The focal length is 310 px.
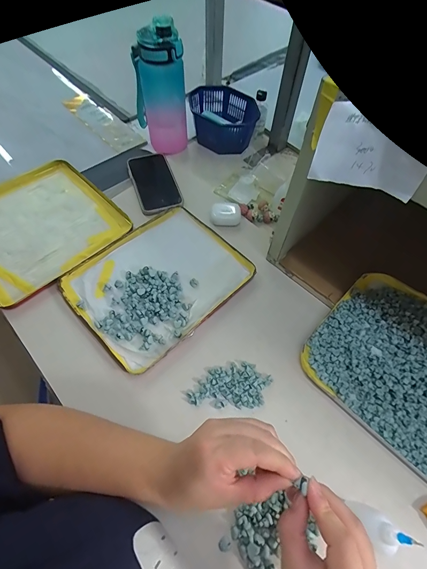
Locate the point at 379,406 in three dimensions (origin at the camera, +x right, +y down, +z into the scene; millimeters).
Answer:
(207, 152, 385)

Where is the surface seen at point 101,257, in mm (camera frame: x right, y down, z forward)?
(-181, -44, 499)

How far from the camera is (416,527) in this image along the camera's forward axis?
1.089 ft

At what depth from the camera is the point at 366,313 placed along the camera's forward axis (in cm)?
44.4

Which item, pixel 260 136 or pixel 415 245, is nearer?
pixel 415 245

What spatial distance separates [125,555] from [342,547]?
0.528 feet

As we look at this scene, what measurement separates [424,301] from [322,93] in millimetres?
331

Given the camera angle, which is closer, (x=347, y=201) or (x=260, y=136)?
(x=347, y=201)

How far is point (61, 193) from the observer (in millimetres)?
579

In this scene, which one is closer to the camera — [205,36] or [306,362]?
[306,362]

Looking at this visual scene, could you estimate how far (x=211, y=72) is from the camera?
0.780 metres

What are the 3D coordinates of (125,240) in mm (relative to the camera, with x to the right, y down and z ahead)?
(-148, -73, 520)

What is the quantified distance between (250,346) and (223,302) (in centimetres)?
7.5

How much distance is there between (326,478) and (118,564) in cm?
23.3

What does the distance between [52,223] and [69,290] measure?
6.11 inches

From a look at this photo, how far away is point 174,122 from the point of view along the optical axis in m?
0.646

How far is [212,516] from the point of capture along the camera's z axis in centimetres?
33.0

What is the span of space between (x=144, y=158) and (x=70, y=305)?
347mm

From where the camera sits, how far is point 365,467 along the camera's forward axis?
1.189 ft

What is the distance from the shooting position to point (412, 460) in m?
0.360

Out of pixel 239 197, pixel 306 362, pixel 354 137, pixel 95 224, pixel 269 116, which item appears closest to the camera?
pixel 354 137

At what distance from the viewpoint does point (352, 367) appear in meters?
0.404

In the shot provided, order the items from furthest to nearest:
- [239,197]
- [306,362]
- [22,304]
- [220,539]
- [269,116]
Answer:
1. [269,116]
2. [239,197]
3. [22,304]
4. [306,362]
5. [220,539]
